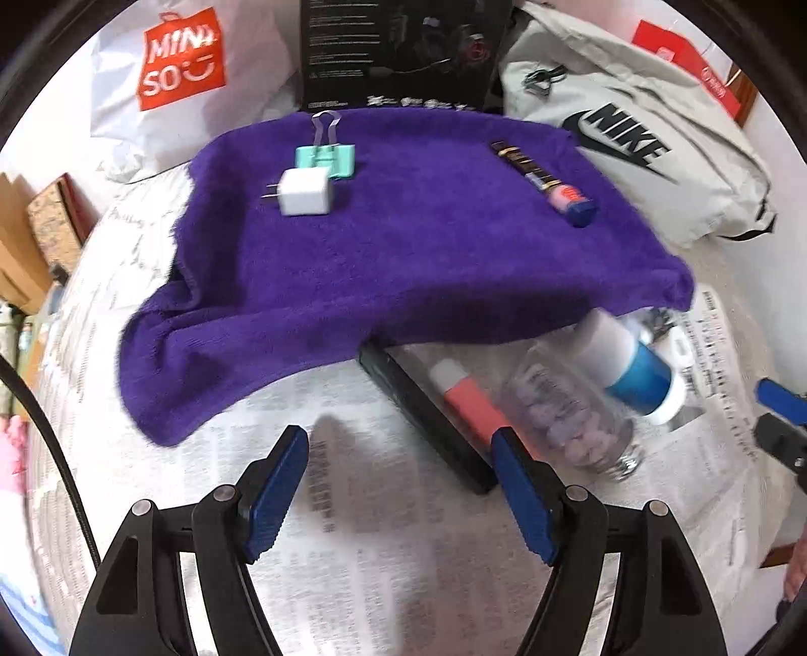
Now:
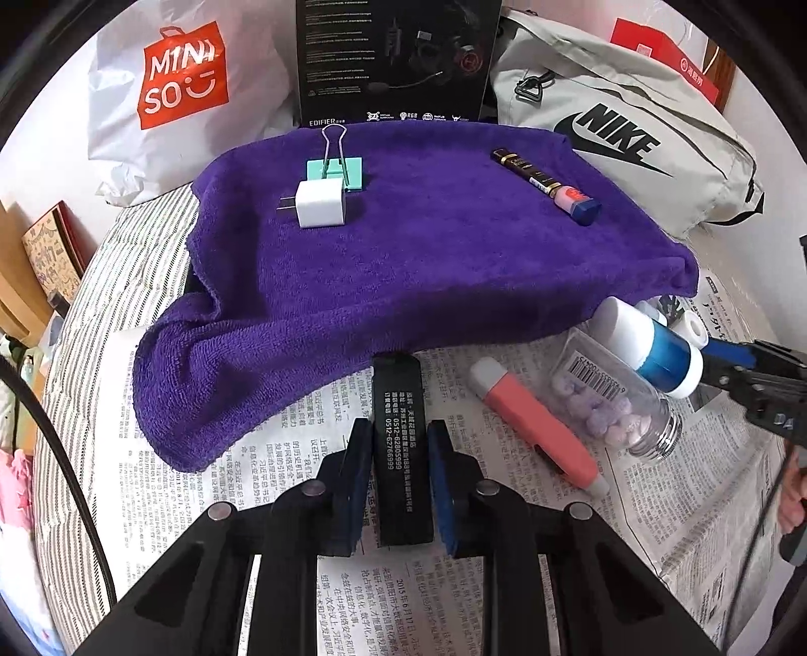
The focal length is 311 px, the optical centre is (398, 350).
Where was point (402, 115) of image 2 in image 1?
[405, 100]
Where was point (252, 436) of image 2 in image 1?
[221, 418]
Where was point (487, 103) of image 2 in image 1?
[495, 92]
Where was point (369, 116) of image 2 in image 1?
[371, 101]
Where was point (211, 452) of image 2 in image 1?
[183, 430]
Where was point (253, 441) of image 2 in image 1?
[222, 422]
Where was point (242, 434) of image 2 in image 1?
[211, 415]
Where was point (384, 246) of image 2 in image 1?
[362, 238]
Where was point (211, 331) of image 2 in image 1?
[185, 321]
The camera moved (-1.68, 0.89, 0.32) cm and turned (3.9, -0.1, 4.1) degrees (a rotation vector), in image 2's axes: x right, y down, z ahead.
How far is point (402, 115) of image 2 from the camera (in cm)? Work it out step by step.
In image 1: (405, 100)
Lens distortion: too large to triangulate
Depth ~ 28.1 cm
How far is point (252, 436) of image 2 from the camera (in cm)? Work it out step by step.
In image 1: (221, 418)
Lens distortion: too large to triangulate
Depth ~ 12.2 cm
